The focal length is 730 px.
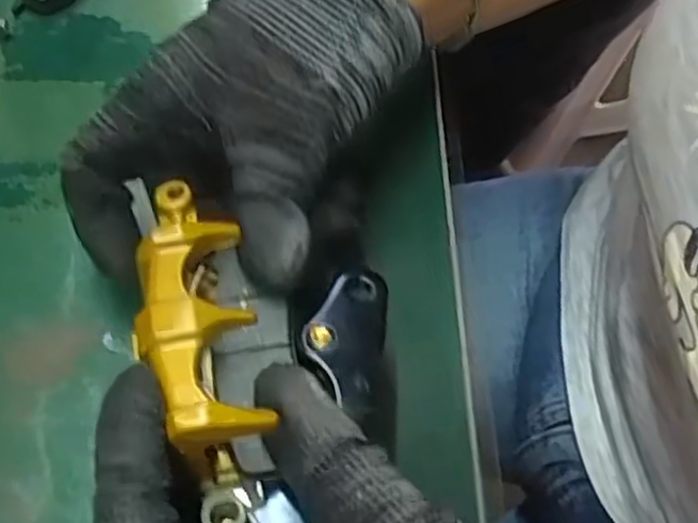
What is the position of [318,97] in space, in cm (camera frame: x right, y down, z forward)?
(-1.0, -5.1, 22.9)

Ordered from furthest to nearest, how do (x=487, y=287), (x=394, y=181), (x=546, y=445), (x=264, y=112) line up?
(x=487, y=287)
(x=546, y=445)
(x=394, y=181)
(x=264, y=112)

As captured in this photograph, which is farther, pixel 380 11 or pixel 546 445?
pixel 546 445

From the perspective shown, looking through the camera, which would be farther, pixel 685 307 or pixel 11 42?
pixel 11 42

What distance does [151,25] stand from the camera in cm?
33.7

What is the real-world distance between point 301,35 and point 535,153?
0.953 metres

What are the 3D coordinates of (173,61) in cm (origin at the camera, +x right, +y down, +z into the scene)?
(-5.6, -6.4, 23.0)

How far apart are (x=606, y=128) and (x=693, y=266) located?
96.0cm

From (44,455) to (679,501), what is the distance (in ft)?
0.734

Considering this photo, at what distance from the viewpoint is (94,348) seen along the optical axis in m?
0.262

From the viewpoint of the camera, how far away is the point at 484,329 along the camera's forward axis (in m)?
0.459

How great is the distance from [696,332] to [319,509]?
0.375ft

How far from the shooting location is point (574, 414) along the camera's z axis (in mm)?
342

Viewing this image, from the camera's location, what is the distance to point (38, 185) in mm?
290

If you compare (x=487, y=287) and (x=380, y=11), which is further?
(x=487, y=287)

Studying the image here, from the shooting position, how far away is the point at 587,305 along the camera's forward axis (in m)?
0.364

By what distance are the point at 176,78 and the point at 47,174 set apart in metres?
0.097

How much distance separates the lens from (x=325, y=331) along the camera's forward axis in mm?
226

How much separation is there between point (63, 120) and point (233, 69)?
4.45 inches

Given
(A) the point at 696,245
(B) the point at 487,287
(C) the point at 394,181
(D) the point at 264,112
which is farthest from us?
(B) the point at 487,287

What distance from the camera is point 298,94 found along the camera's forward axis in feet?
0.747

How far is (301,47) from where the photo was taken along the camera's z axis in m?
0.229

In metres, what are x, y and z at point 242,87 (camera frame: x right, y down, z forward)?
(-0.034, -0.055, 0.231)
